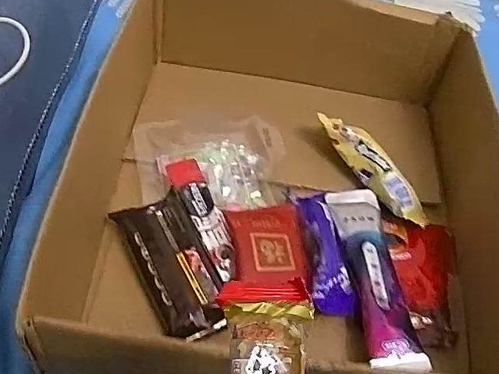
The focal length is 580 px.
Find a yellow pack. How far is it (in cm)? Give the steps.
Position in the image: (368, 160)
Endpoints: (331, 118), (423, 225)
Apparent size = sqrt((423 - 331)**2 + (225 - 118)**2) = 141 px
Real size ~ 11.2 cm
Depth = focal length * real size / apparent size = 580 * 11.2 / 141 = 46.1 cm
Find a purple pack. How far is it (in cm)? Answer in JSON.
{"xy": [326, 258], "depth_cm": 38.1}
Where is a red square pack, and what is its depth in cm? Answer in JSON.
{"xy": [267, 246], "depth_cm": 38.7}
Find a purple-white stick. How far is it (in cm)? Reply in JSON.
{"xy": [380, 281], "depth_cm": 38.5}
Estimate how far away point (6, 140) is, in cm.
37.1
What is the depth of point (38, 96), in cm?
42.7
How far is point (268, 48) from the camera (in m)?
0.499
